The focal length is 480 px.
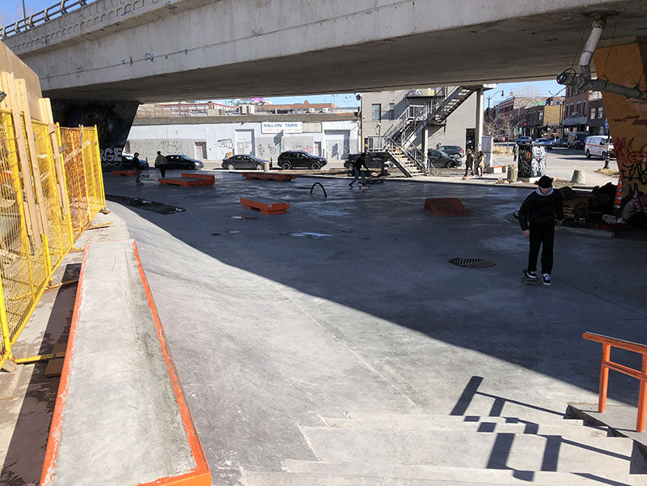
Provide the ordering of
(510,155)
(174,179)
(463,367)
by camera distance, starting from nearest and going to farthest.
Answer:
(463,367), (174,179), (510,155)

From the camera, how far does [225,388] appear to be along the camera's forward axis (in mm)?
4367

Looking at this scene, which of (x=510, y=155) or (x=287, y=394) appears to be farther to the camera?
(x=510, y=155)

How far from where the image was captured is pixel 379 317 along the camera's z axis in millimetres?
7438

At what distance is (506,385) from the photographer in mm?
5324

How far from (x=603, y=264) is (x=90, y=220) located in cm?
1114

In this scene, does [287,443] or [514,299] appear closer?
[287,443]

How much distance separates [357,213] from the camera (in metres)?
17.4

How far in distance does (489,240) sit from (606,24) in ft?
18.2

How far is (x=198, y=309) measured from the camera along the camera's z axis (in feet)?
22.2

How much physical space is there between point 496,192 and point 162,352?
22924 mm

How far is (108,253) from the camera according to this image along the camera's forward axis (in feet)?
21.2

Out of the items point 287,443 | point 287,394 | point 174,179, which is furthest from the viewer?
point 174,179

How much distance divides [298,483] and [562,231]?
13.1m

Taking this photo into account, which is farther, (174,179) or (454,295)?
(174,179)

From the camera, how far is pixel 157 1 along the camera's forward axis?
63.2 ft

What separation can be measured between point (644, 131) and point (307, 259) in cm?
1009

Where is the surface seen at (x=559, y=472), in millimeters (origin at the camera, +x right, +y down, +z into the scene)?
(1538, 1495, 3107)

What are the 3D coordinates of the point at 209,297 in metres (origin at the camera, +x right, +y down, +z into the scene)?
(-1.84, 0.88, 7.66)

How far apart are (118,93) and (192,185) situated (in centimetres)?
955

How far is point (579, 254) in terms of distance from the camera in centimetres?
1106

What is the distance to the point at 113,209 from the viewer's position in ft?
49.4

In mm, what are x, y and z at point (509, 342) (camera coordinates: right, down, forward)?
(2517, 1338, 6434)
